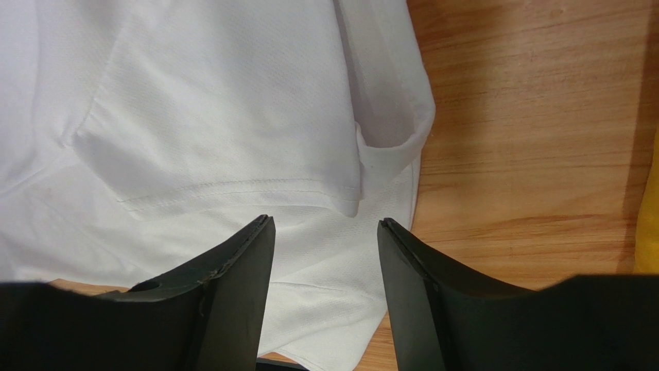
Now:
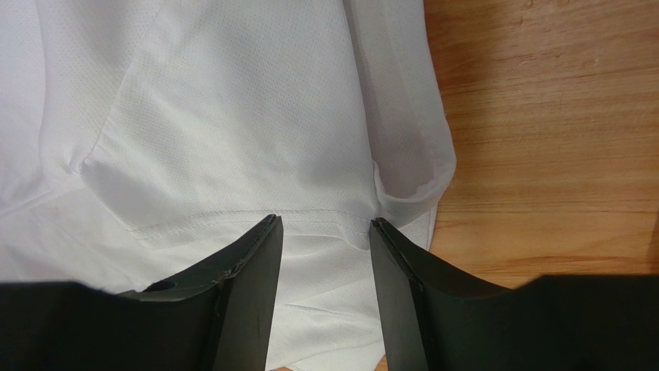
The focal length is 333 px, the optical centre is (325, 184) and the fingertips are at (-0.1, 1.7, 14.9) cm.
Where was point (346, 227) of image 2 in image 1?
[331, 196]
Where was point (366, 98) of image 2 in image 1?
[348, 55]
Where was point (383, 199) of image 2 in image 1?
[364, 155]
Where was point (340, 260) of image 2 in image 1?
[327, 230]
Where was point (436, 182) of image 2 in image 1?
[416, 132]
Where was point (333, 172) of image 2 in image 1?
[319, 138]
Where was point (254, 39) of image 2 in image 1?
[240, 1]
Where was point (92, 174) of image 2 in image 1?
[84, 146]
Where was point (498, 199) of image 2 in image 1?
[478, 158]
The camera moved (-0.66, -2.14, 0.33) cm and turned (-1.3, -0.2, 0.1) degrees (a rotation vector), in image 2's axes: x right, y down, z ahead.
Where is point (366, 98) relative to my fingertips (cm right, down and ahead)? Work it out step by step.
Match in image 1: (348, 55)
Lens distortion: small
With the camera's turn undone = (348, 55) rotated by (1.3, 0.2, -0.1) degrees = (349, 46)
Parallax in y = 46 - 98 = -52 px
Pixels from centre = 46 - 184 = -138 px
Depth = (focal length * move down - pixels from centre * move ahead) / parallax = (333 * (-2.14) - (-138) * 0.33) / (-52) = (-712.62 - (-45.54)) / (-52) = -667.08 / (-52) = 12.8 cm
Right of the camera = (x - centre x) * depth / focal length = (366 - 325) * 12.8 / 333 = 1.6 cm
Down from the camera = (y - centre y) * depth / focal length = (98 - 184) * 12.8 / 333 = -3.3 cm
From the fingertips = (right, down, depth) - fingertips = (1.6, -3.3, 12.8) - (-0.1, 1.7, 14.9) = (1.7, -5.0, -2.1) cm
Is that point where the fingertips would close? no
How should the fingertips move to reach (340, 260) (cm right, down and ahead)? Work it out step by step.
Match in image 1: (327, 230)
Lens distortion: small
With the camera's turn undone = (327, 230) rotated by (1.3, 0.2, -0.1) degrees = (328, 222)
Parallax in y = 222 - 260 = -38 px
Pixels from centre = 222 - 184 = 38 px
Depth = (focal length * move down - pixels from centre * move ahead) / parallax = (333 * (-2.14) - 38 * 0.33) / (-38) = (-712.62 - 12.54) / (-38) = -725.16 / (-38) = 19.1 cm
Right of the camera = (x - centre x) * depth / focal length = (340 - 325) * 19.1 / 333 = 0.9 cm
Down from the camera = (y - centre y) * depth / focal length = (260 - 184) * 19.1 / 333 = 4.4 cm
From the fingertips = (right, down, depth) - fingertips = (0.9, 4.4, 19.1) - (-0.1, 1.7, 14.9) = (1.0, 2.7, 4.2) cm
Is that point where the fingertips would close? no
